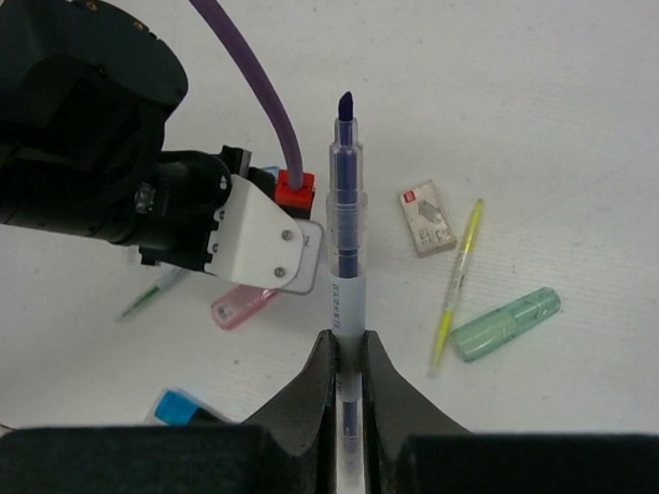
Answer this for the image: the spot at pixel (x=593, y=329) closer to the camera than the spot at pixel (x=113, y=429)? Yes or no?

no

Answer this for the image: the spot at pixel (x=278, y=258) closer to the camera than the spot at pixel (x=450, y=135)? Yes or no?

yes

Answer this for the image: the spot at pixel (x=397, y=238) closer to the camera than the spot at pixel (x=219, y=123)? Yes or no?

yes

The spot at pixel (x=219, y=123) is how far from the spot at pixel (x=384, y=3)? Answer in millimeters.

185 mm

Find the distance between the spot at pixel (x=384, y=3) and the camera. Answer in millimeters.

443 mm

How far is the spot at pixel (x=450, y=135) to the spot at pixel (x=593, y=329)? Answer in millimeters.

190 mm

